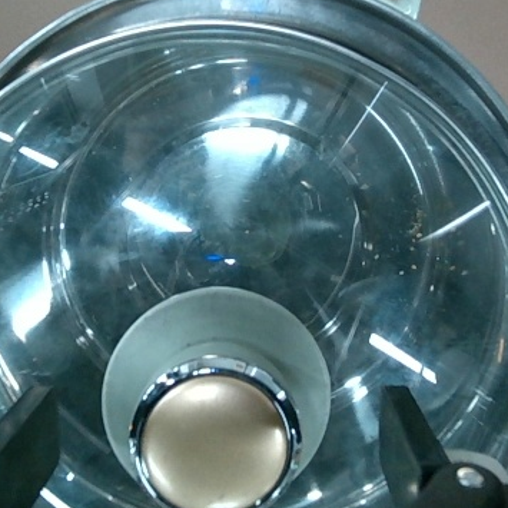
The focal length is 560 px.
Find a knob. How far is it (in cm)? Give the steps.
Pixel: (215, 442)
Endpoints: (147, 485), (280, 406)
Size in pixels = sqrt((280 - 147)**2 + (485 - 406)**2) = 155 px
True size ~ 4.0 cm
Depth = focal length * true size / size in pixels = 560 * 4.0 / 155 = 14.5 cm
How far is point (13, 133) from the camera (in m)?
0.160
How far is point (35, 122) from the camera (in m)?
0.160
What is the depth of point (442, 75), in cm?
15.8
